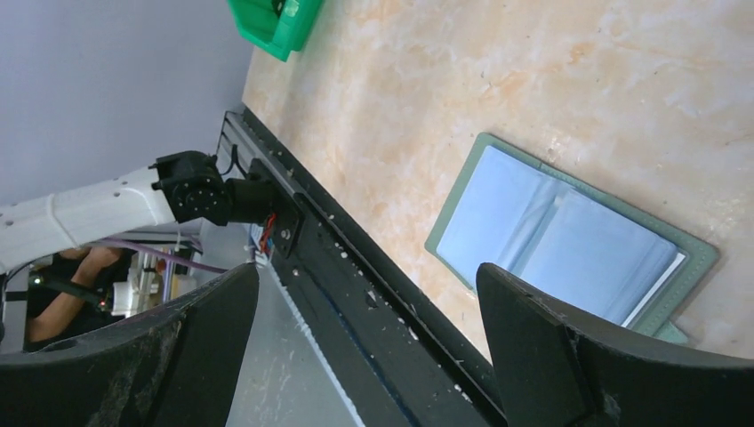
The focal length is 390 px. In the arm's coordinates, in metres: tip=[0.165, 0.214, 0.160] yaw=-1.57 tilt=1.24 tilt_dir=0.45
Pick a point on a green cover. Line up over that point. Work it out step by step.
Green cover: at (700, 253)
Going straight down, the gripper lands at: (544, 272)
Error right in the image ≈ 0.076 m
Error up in the image ≈ 0.009 m
Image right, in the arm's axes = (cos(yaw), sin(yaw)) = (cos(-1.57), sin(-1.57)) = (0.001, -1.000)
Image up, in the arm's axes = (-sin(yaw), cos(yaw)) = (1.000, 0.001)
Move = error right · image right + error up · image up = 0.076 · (0.001, -1.000) + 0.009 · (1.000, 0.001) = (0.009, -0.076) m
Target = tip + move = (0.165, 0.214) + (0.009, -0.076) = (0.174, 0.138) m
Length of the move = √(0.009² + (-0.076)²) = 0.077 m
Already lined up (within 0.02 m)? 0.077 ≥ 0.02, so no
